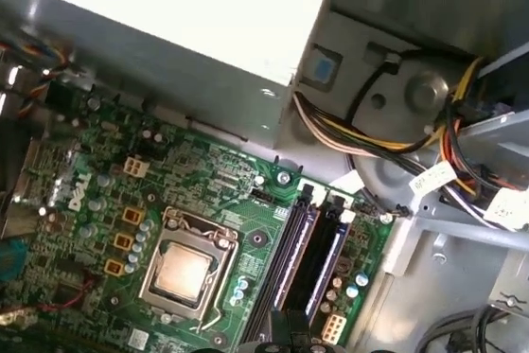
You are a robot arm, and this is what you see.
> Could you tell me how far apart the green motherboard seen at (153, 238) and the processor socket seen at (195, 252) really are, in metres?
0.029
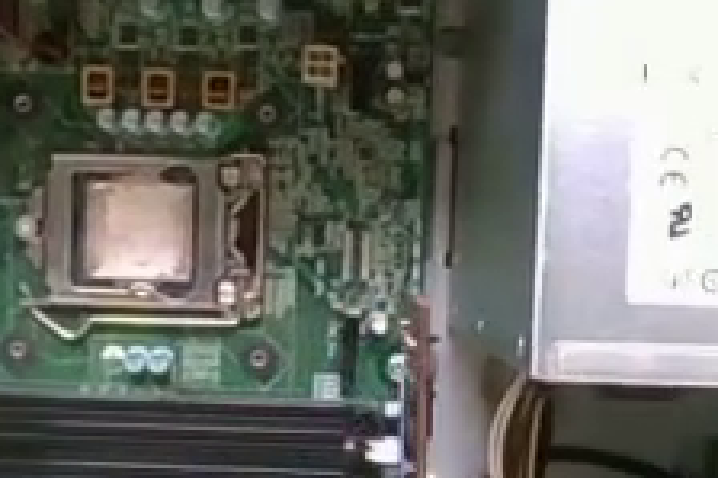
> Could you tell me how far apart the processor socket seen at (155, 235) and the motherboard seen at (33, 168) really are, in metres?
0.044
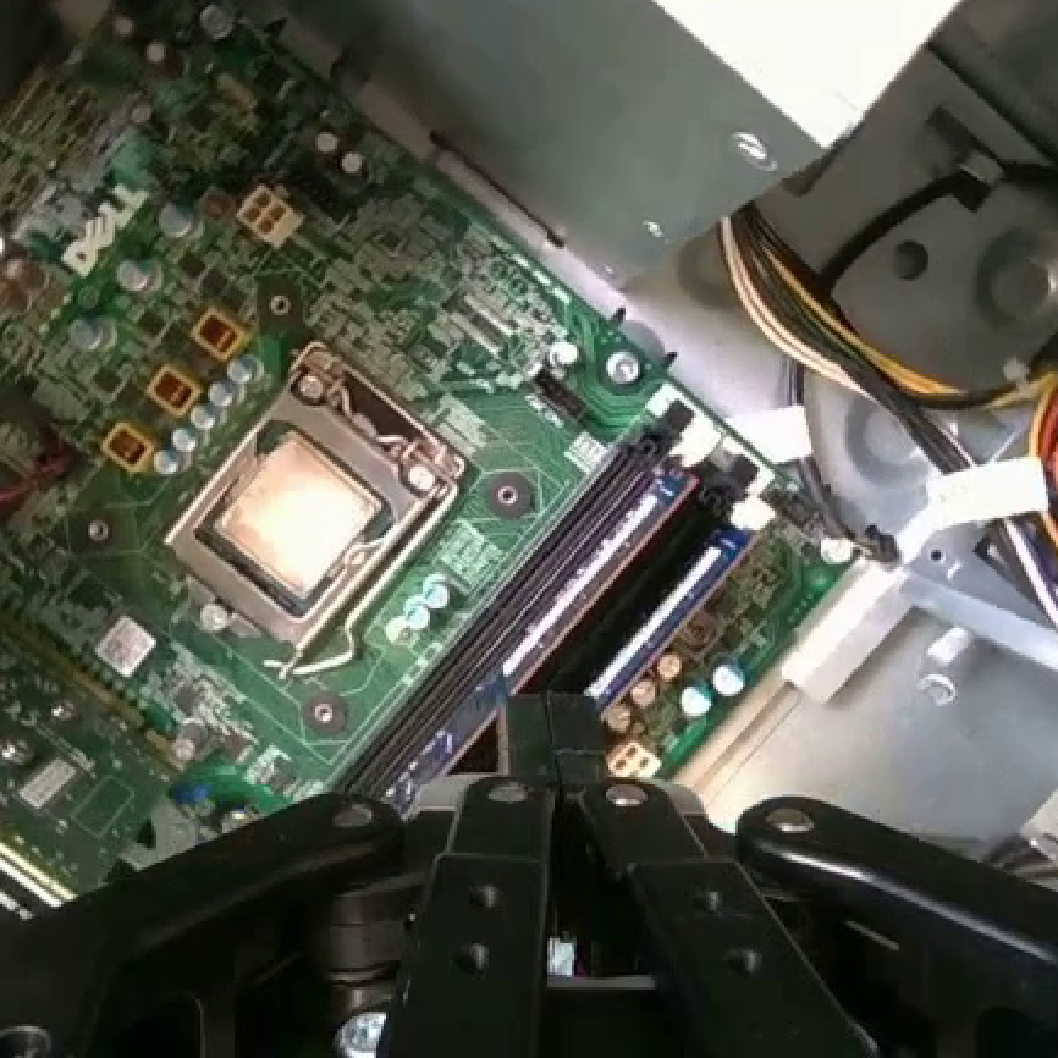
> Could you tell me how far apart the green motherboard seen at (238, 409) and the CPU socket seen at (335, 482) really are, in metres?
0.031
